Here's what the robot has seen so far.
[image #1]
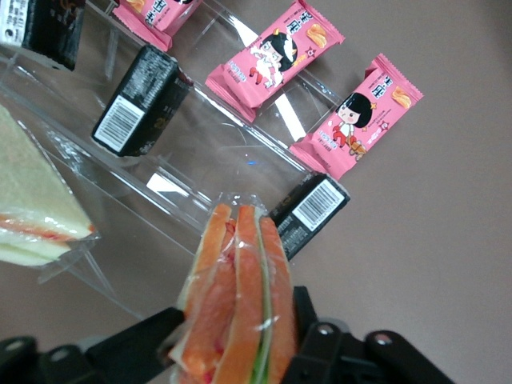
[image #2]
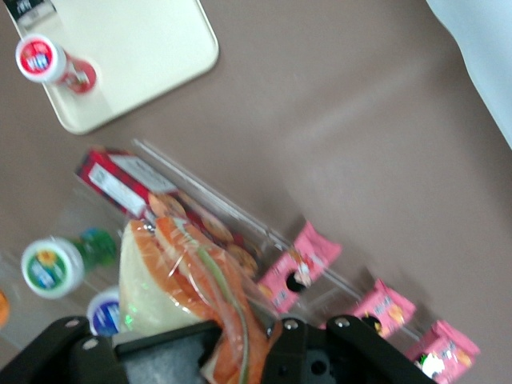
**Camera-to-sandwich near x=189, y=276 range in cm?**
13.5 centimetres

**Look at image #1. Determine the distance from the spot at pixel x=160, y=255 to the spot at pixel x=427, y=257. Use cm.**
31.5 centimetres

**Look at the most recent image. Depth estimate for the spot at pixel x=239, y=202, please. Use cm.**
45.3 centimetres

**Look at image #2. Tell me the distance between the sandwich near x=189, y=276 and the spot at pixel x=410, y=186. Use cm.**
38.5 centimetres

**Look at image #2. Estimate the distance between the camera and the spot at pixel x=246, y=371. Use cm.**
8.6 centimetres

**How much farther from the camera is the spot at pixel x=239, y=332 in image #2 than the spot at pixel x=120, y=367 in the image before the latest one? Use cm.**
3.3 centimetres

